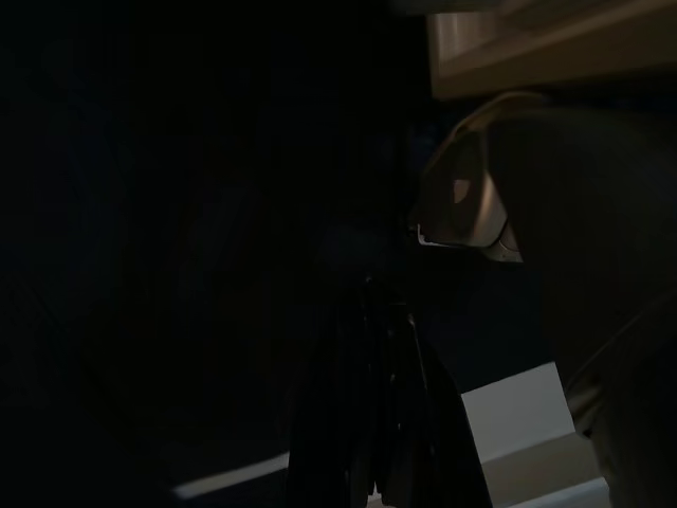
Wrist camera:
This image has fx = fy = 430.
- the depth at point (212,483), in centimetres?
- 57.8 centimetres
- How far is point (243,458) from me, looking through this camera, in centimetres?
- 56.9 centimetres
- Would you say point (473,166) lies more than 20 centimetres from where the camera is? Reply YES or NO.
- YES
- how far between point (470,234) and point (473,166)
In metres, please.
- 0.045 metres
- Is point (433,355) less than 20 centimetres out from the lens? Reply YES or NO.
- YES
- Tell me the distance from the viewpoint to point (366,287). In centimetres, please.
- 10.0 centimetres
